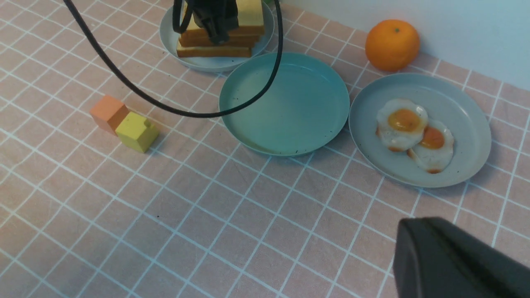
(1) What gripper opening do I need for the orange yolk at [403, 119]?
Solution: Around 1.5 inches
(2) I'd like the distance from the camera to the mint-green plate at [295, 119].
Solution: Around 21.2 inches
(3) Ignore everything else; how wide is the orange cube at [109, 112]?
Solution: Around 1.6 inches
